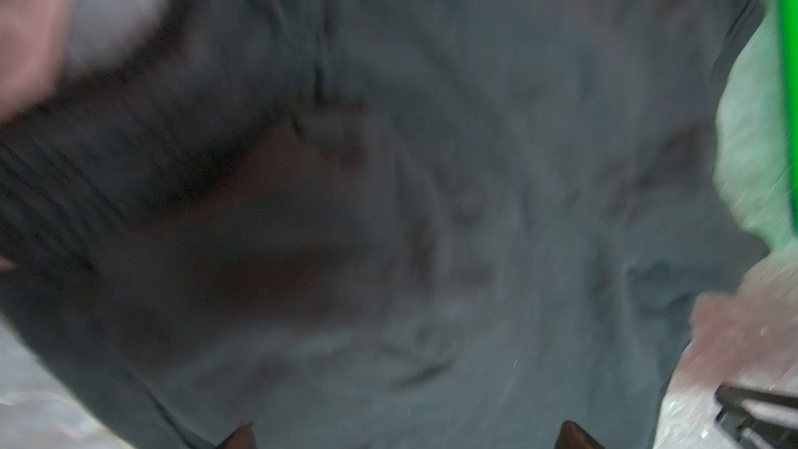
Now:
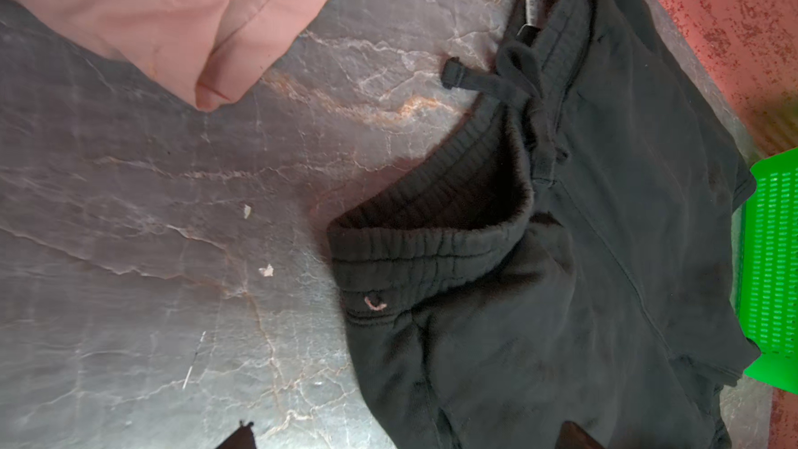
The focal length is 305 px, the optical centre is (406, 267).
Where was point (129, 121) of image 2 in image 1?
out of view
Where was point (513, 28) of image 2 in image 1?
out of view
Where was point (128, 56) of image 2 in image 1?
out of view
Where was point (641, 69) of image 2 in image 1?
out of view
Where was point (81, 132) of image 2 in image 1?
out of view
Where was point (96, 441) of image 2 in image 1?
out of view
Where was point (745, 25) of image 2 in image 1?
out of view
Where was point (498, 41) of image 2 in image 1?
out of view
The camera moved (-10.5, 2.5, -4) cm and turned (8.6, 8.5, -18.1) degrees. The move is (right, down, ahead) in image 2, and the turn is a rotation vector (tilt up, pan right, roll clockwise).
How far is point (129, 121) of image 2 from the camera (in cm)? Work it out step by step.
Same point in image 1: out of view, so can't triangulate
Depth ≈ 13.0 cm
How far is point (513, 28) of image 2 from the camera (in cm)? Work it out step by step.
Same point in image 1: out of view, so can't triangulate
Depth ≈ 23.7 cm
